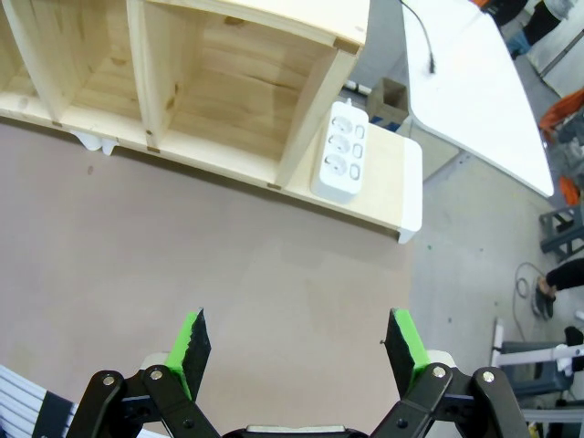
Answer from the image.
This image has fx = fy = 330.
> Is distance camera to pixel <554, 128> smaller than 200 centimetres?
No
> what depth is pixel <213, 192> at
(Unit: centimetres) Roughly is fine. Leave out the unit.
53
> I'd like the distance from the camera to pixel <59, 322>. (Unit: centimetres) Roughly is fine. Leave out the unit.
39
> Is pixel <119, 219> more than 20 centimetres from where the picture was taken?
Yes
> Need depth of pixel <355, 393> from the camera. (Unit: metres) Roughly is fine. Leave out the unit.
0.47
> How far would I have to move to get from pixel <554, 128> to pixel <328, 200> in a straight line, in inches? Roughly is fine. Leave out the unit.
140
